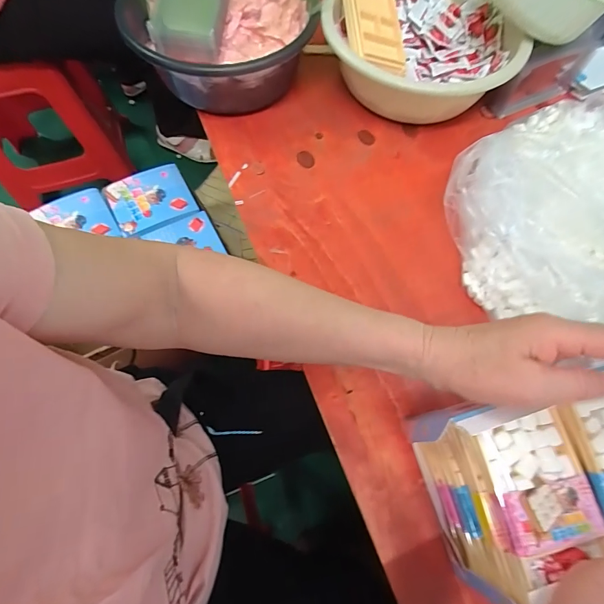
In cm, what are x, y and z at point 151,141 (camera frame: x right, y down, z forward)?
(-57.4, -61.9, 144.6)

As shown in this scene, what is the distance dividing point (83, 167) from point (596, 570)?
1.382 meters

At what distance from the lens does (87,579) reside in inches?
8.11

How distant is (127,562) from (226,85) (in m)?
0.513

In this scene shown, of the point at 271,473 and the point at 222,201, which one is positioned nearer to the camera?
the point at 271,473

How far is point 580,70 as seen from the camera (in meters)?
0.558

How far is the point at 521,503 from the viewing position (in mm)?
253

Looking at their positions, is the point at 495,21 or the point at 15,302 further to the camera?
the point at 495,21

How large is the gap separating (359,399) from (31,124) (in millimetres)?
1542

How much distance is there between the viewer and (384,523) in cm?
36.1

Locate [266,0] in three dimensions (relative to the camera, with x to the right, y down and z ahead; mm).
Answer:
(-51, -444, 544)

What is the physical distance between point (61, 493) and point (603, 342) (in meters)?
0.323

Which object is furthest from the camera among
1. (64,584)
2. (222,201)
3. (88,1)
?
(222,201)

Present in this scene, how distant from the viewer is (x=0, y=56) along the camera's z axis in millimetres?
870

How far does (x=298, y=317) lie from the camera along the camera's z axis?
280 millimetres

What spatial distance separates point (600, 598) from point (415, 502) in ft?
0.560

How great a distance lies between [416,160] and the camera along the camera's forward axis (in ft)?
1.710

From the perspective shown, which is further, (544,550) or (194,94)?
(194,94)

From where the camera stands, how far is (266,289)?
291 mm

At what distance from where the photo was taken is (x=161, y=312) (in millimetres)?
273

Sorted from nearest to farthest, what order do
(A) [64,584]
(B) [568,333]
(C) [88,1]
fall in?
1. (A) [64,584]
2. (B) [568,333]
3. (C) [88,1]

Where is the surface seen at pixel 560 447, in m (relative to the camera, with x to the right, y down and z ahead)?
(0.192, 0.108, 0.271)

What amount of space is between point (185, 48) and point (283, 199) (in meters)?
0.232
